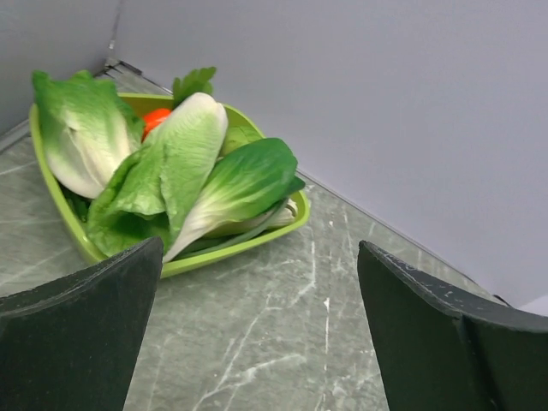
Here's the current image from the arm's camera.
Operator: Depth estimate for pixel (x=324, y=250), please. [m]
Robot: 0.636
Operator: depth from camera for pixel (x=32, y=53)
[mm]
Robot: 436
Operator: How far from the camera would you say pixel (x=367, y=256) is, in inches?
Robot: 5.3
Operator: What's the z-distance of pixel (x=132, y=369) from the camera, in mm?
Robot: 121
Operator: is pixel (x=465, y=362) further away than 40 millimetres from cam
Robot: Yes
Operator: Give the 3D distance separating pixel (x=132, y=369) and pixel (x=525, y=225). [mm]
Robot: 906
